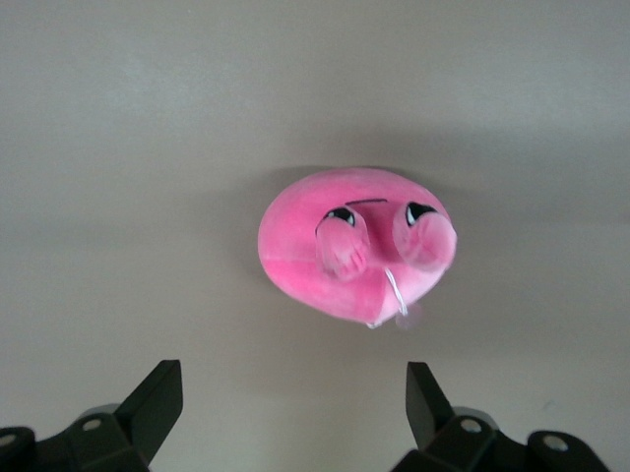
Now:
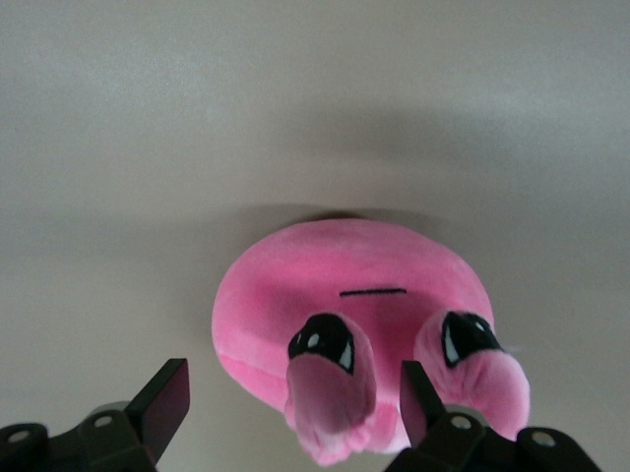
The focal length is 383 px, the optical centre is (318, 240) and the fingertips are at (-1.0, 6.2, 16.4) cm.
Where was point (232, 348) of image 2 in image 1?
[275, 252]
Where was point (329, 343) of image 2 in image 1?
[340, 214]
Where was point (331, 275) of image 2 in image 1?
[339, 193]
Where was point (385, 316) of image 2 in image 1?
[374, 213]
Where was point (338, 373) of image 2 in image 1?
[346, 225]
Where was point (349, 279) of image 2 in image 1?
[351, 194]
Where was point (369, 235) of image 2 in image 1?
[362, 173]
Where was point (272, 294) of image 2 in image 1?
[301, 210]
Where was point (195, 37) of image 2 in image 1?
[236, 51]
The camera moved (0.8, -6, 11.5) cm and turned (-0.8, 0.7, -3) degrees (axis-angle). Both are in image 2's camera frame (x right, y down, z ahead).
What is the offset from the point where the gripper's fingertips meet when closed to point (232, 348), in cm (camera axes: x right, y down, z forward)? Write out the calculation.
Same point in image 1: (275, 252)
Lens distortion: small
With the camera's turn undone = (275, 252) rotated by (0.8, -0.7, 3) degrees = (270, 244)
Parallax in y = 244 - 348 = -104 px
Pixels from centre = 244 - 240 = 4 px
Depth = (focal length * move down - pixels from centre * move ahead) / parallax = (383 * (-6) - 4 * 11.5) / (-104) = (-2298 - 46) / (-104) = -2344 / (-104) = 22.5 cm
Right of the camera = (x - centre x) * depth / focal length = (232 - 318) * 22.5 / 383 = -5.1 cm
Down from the camera = (y - centre y) * depth / focal length = (348 - 240) * 22.5 / 383 = 6.3 cm
From the fingertips = (right, down, depth) - fingertips = (-5.1, 6.3, 22.5) - (-1.0, 6.2, 16.4) = (-4.1, 0.1, 6.1) cm
Between the fingers? no
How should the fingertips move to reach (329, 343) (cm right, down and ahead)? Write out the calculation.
Same point in image 1: (340, 214)
Lens distortion: small
With the camera's turn undone = (340, 214) rotated by (0.8, -0.7, 3) degrees = (337, 210)
Parallax in y = 210 - 343 = -133 px
Pixels from centre = 210 - 240 = -30 px
Depth = (focal length * move down - pixels from centre * move ahead) / parallax = (383 * (-6) - (-30) * 11.5) / (-133) = (-2298 - (-345)) / (-133) = -1953 / (-133) = 14.7 cm
Right of the camera = (x - centre x) * depth / focal length = (329 - 318) * 14.7 / 383 = 0.4 cm
Down from the camera = (y - centre y) * depth / focal length = (343 - 240) * 14.7 / 383 = 4.0 cm
From the fingertips = (right, down, depth) - fingertips = (0.4, 4.0, 14.7) - (-1.0, 6.2, 16.4) = (1.4, -2.2, -1.7) cm
Between the fingers? no
